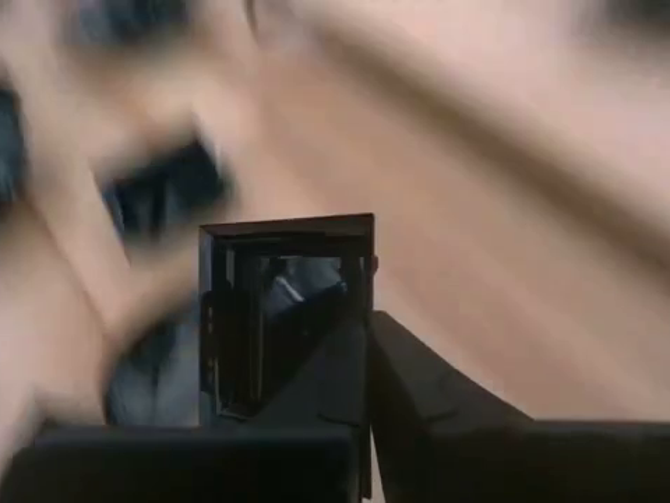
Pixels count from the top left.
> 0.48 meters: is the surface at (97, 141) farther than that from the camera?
Nope
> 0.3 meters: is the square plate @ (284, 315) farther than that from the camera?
Nope
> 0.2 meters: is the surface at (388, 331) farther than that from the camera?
Nope
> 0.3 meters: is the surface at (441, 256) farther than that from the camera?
Nope
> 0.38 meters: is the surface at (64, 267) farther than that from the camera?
Nope
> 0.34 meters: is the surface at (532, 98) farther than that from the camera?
Nope
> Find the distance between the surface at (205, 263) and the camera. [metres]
I'd estimate 0.13 meters.
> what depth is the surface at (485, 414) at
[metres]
Roughly 0.06 meters from the viewpoint.
